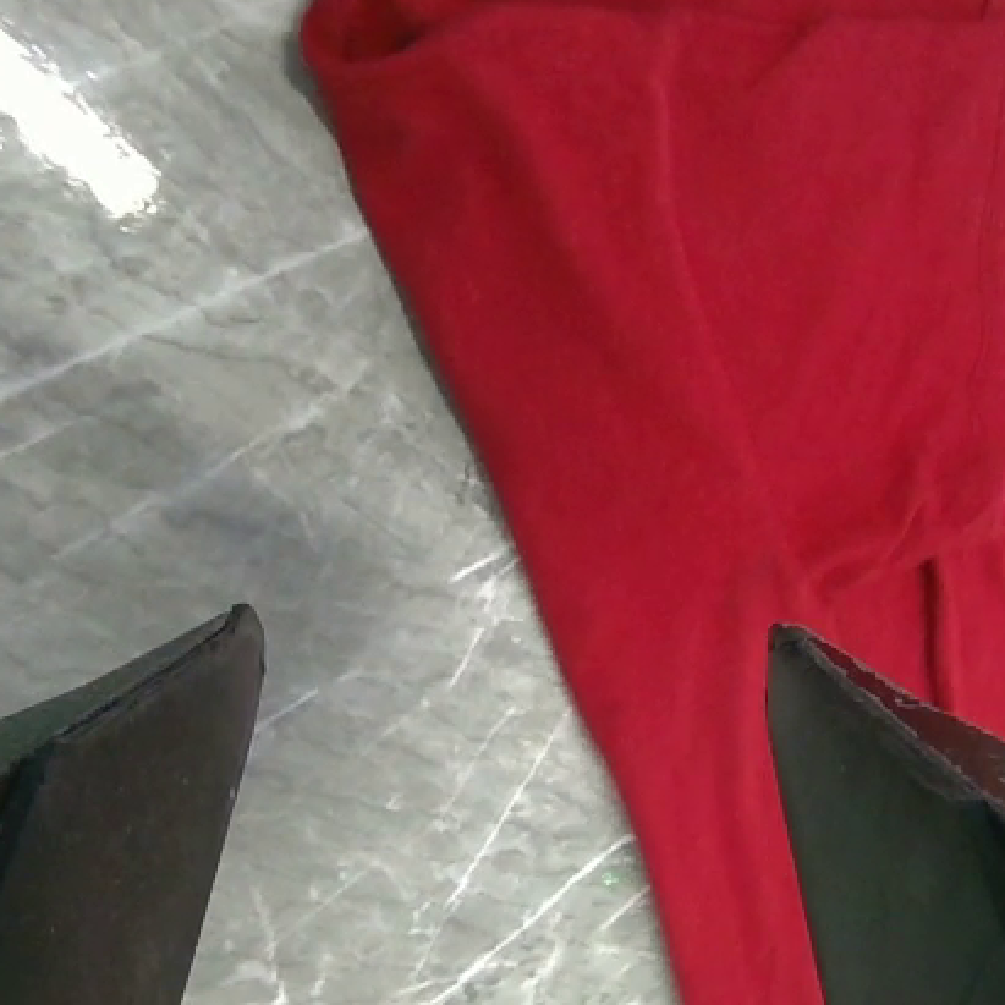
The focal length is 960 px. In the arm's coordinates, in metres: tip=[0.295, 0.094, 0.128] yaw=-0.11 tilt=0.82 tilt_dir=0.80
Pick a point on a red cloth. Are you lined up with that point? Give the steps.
Red cloth: pixel (717, 204)
Where the gripper would land, going straight down: (278, 490)
Error right in the image ≈ 0.134 m
Error up in the image ≈ 0.074 m
Image right, in the arm's axes = (cos(yaw), sin(yaw)) = (cos(-0.11), sin(-0.11)) = (0.994, -0.110)
Image up, in the arm's axes = (-sin(yaw), cos(yaw)) = (0.110, 0.994)
Move = error right × image right + error up × image up = 0.134 × (0.994, -0.110) + 0.074 × (0.110, 0.994) = (0.141, 0.059) m
New position = tip + move = (0.295, 0.094) + (0.141, 0.059) = (0.436, 0.153) m
Length of the move = √(0.141² + 0.059²) = 0.153 m
Lined up (within 0.02 m)? 0.153 ≥ 0.02, so no
